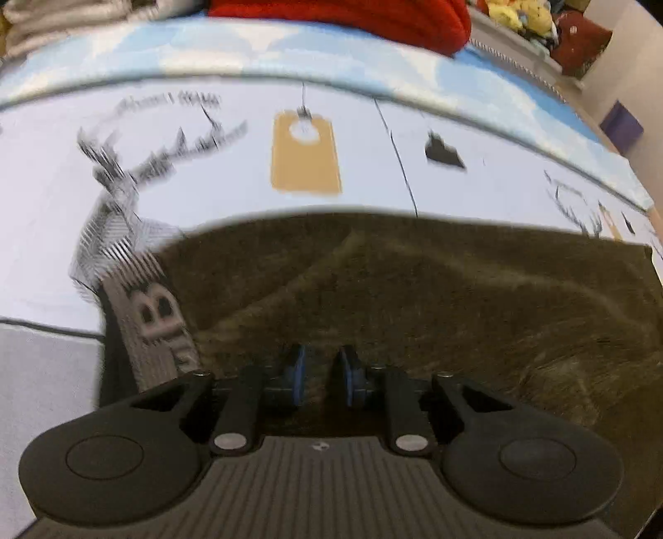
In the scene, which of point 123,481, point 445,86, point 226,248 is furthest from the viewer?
point 445,86

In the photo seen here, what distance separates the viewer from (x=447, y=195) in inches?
11.13

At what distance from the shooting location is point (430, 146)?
0.32 m

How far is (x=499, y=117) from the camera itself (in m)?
0.44

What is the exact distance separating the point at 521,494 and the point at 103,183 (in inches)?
11.71

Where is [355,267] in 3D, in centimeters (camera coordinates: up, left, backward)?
(0.6, -2.0, -19.1)

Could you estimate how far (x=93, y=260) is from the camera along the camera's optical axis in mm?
170

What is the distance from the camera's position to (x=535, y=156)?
1.354 feet

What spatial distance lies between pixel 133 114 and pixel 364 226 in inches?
10.50

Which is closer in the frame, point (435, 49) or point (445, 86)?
point (445, 86)

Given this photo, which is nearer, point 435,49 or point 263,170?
point 263,170

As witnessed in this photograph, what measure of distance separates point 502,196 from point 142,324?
1.227 feet

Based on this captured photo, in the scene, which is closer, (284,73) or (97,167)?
(97,167)

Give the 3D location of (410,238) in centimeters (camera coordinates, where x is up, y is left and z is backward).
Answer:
(2.7, -6.3, -21.6)

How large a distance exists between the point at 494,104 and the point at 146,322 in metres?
0.66

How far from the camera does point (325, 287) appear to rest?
0.591 feet

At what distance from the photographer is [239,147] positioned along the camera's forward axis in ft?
0.82

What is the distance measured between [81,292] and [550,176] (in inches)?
24.42

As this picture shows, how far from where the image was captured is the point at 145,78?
283 mm

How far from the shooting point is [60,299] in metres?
0.15

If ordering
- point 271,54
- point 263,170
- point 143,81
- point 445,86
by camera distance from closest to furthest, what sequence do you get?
point 263,170, point 143,81, point 271,54, point 445,86

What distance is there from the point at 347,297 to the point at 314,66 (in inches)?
13.62

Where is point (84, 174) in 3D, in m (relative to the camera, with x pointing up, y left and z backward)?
(0.089, 0.210, -0.200)
